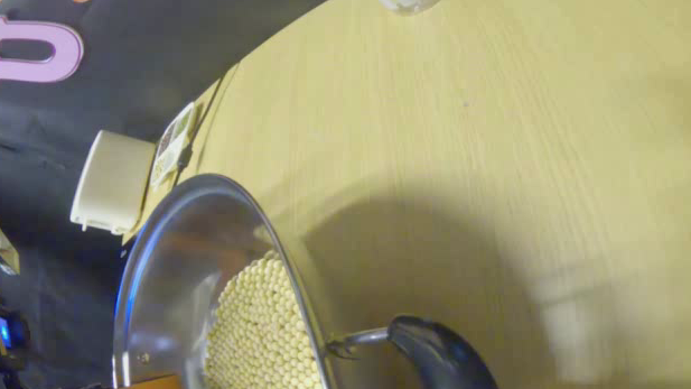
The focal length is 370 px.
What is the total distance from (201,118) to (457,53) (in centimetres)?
51.5

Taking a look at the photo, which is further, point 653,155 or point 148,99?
point 148,99

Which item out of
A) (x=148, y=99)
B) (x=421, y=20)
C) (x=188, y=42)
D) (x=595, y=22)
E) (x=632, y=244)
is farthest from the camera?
(x=148, y=99)

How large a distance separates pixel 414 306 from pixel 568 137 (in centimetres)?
15.7

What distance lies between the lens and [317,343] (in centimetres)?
10.5

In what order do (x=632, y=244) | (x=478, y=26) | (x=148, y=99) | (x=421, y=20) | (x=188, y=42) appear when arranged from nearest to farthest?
(x=632, y=244) < (x=478, y=26) < (x=421, y=20) < (x=188, y=42) < (x=148, y=99)

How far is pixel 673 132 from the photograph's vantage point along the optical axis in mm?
142

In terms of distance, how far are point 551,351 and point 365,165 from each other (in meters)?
0.207

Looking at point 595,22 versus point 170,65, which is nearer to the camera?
point 595,22

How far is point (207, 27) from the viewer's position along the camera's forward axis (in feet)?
1.701

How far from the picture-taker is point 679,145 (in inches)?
5.44

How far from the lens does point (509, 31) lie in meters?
0.248

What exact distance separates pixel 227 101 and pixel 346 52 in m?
0.271

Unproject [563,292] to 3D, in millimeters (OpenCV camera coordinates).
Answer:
(115, 55, 157)

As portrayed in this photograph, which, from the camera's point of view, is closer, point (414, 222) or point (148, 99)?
point (414, 222)

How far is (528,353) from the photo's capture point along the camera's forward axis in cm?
15.6

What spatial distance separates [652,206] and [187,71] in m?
0.727

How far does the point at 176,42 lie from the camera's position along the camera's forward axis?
0.533 metres

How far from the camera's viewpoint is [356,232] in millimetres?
272

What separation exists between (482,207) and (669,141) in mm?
129

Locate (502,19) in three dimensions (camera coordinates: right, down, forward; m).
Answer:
(0.121, -0.182, 0.258)

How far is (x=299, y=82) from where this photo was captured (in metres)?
0.423

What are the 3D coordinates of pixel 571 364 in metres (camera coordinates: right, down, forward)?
(0.116, 0.096, 0.138)
